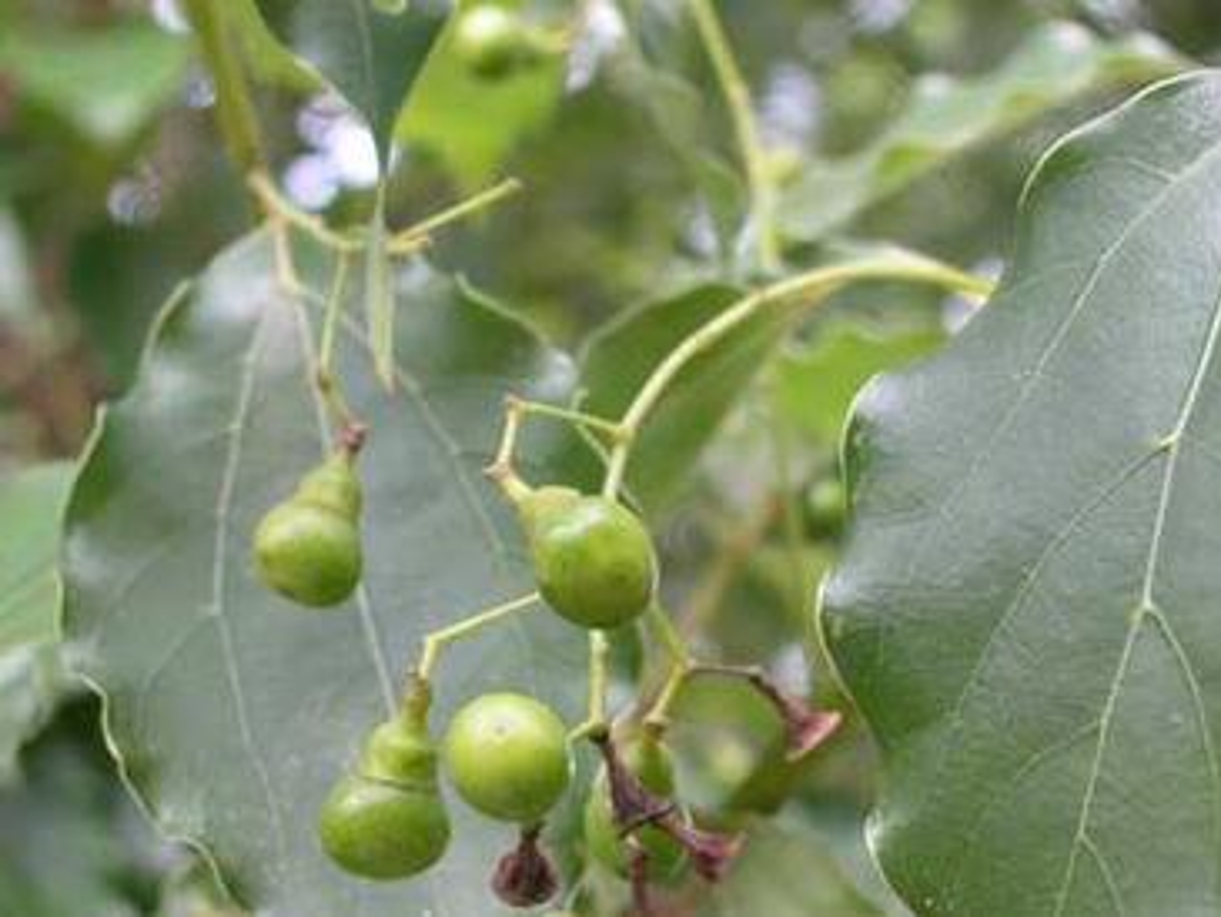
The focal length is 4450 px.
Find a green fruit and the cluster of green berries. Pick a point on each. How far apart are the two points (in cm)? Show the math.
Green fruit: pixel (386, 808), depth ≈ 32.3 cm
Cluster of green berries: pixel (503, 727), depth ≈ 31.8 cm
Gap in the image plane ≈ 1.1 cm
Depth gap = 32.3 - 31.8 = 0.5 cm
Distance = sqrt(gap in the image plane^2 + depth gap^2) = sqrt(1.1^2 + 0.5^2) = 1.2 cm
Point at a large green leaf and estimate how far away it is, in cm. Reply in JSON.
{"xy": [971, 118], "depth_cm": 47.7}
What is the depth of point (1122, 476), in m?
0.31
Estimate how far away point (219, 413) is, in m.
0.37
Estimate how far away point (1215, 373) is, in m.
0.32
